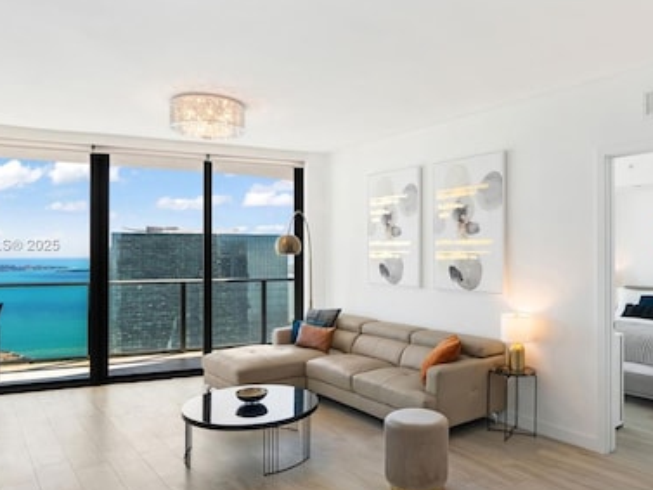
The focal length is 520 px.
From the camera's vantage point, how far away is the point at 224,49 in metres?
3.34

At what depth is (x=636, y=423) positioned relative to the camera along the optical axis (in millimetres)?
4200

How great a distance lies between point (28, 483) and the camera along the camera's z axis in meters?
3.55

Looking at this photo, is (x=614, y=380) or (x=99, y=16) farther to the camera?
(x=614, y=380)

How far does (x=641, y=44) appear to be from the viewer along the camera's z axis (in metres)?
2.98

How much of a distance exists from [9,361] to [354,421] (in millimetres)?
4215

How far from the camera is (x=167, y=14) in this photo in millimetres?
2893

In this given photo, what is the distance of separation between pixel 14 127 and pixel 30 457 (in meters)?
3.43

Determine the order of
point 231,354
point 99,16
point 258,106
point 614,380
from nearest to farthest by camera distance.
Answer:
point 99,16
point 614,380
point 258,106
point 231,354

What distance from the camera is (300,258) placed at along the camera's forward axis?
7193mm

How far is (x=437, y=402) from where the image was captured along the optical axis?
12.8 ft

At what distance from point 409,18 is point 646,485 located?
317cm

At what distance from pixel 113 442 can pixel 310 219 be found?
145 inches

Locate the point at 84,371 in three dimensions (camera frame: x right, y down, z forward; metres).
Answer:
(-2.78, 1.48, 6.51)

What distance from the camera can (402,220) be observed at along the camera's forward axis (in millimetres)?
5579

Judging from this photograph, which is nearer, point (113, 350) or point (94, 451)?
point (94, 451)

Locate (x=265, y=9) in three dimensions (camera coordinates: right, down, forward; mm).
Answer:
(-299, -1224, 2780)

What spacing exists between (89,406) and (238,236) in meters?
2.59

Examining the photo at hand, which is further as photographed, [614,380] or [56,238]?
[56,238]

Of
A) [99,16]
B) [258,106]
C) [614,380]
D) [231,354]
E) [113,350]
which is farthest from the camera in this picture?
[113,350]

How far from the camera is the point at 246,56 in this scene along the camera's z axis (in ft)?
11.3

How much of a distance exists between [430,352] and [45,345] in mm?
4554

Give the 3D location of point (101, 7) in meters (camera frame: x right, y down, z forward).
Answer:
(-1.13, -1.21, 2.84)
